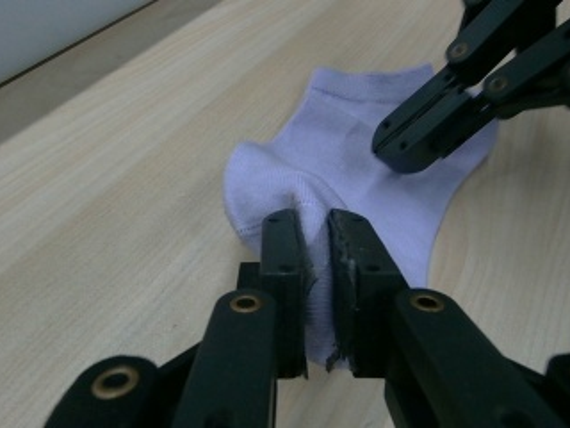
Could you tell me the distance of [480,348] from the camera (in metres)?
0.056

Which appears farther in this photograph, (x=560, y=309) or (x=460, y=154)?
(x=460, y=154)

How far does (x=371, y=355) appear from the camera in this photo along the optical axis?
0.075 meters

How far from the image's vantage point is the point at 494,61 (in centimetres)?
14.7

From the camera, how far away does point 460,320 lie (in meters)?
0.062

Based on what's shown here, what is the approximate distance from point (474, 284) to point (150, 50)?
0.667 feet

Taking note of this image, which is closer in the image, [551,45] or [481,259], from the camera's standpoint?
[551,45]

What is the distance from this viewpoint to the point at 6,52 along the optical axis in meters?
0.172

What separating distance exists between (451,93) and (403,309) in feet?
0.344

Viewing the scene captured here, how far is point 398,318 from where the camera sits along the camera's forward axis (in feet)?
0.217

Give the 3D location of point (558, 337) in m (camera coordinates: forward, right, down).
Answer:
(0.154, 0.109, 0.049)

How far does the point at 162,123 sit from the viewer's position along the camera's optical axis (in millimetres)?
186

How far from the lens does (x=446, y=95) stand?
0.143 meters

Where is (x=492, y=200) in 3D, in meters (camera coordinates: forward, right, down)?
(0.191, 0.102, -0.007)

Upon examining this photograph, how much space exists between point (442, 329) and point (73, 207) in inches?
5.70

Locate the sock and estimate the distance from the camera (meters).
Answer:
(350, 168), 0.177 meters

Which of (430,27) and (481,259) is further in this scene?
(430,27)

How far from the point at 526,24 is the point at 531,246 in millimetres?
96
